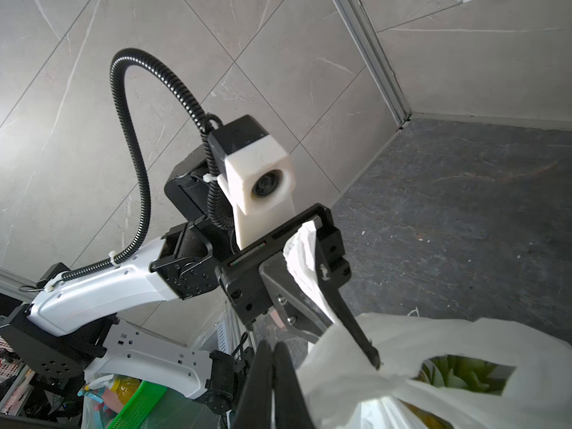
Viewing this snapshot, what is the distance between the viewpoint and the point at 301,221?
191 millimetres

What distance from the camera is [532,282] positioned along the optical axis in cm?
33.9

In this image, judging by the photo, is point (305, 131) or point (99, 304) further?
point (305, 131)

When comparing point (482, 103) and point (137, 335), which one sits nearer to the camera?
point (137, 335)

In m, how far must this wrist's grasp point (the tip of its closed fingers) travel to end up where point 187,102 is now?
0.13

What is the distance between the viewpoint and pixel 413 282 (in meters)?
0.44

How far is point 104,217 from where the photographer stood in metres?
0.58

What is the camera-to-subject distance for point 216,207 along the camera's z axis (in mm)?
176

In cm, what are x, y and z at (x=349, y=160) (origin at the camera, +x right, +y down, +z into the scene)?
(19.7, -15.7, 75.8)

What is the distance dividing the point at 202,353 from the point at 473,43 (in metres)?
0.74

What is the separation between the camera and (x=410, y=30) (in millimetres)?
527

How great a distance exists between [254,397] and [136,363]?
0.43 meters

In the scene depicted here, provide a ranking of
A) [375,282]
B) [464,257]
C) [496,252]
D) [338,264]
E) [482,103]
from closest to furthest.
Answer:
[338,264]
[496,252]
[464,257]
[375,282]
[482,103]

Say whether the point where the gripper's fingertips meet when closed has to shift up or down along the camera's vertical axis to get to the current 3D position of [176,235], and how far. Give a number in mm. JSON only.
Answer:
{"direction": "up", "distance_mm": 28}

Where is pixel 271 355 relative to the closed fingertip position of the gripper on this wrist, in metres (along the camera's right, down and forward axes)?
(-0.002, -0.002, -0.007)

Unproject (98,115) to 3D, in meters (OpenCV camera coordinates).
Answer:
(-0.409, -0.201, 0.507)

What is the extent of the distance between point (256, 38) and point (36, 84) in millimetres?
459

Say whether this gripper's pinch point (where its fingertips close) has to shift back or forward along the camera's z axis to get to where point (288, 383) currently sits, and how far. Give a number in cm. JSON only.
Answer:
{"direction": "back", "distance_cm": 2.5}

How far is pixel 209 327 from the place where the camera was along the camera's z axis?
79.1 cm

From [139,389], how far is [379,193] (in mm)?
831

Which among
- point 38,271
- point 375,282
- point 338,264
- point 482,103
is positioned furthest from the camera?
point 38,271

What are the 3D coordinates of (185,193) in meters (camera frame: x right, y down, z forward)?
(-0.094, -0.018, 0.219)

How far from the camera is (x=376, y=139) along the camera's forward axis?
76.0 cm

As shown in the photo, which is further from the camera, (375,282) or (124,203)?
(124,203)

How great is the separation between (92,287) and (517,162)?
2.216 ft

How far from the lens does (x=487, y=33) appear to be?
423 millimetres

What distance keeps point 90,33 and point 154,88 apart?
0.13 meters
